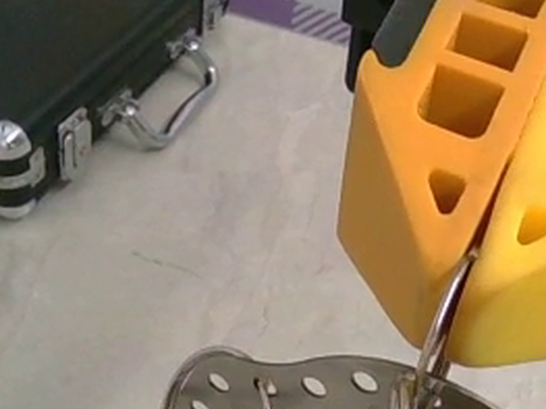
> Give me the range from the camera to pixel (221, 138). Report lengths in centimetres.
58.0 centimeters
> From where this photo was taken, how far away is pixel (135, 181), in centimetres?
53.8 centimeters
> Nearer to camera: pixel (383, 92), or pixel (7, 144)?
Pixel (383, 92)
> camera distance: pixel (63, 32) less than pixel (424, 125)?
No
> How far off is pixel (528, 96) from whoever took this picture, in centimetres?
10.9 centimeters
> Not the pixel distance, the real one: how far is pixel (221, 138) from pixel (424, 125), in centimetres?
47.5 centimeters
